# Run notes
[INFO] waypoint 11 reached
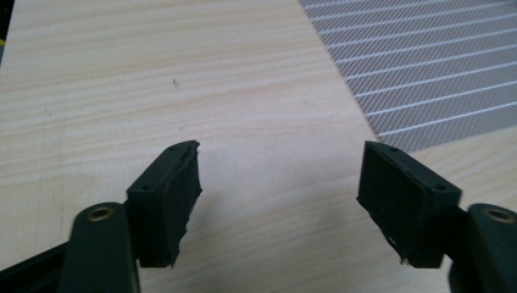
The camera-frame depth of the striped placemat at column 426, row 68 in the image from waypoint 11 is 0.152 m.
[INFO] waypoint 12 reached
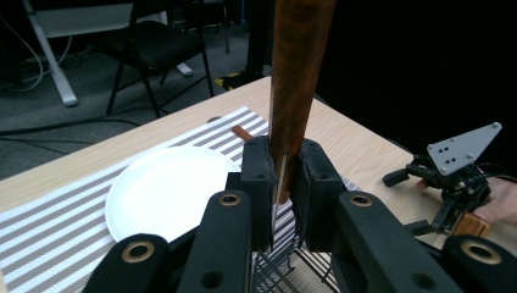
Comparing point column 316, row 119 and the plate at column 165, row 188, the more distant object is point column 316, row 119.
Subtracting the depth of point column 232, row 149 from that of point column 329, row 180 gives -0.409 m.
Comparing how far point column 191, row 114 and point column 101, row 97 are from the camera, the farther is point column 101, row 97.
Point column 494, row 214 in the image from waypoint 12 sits 0.340 m from the camera.
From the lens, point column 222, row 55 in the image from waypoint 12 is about 2.116 m away.
